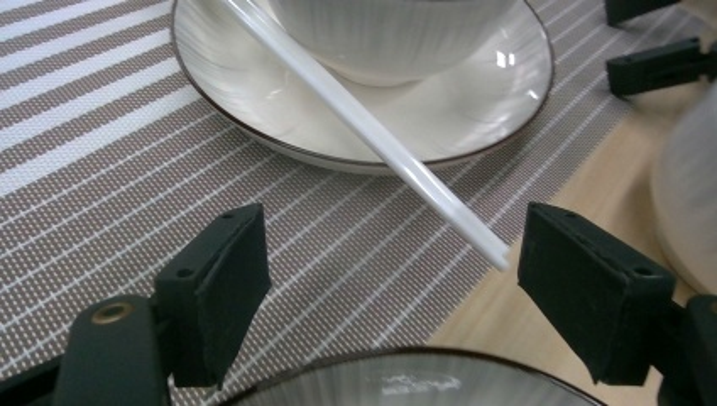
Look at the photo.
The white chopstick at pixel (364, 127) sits 13.0 cm from the camera.
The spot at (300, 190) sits 16.0 cm from the camera.
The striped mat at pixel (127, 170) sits 15.5 cm from the camera.
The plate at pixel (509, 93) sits 18.0 cm from the camera.
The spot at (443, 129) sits 17.6 cm from the camera.
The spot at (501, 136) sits 15.1 cm from the camera.
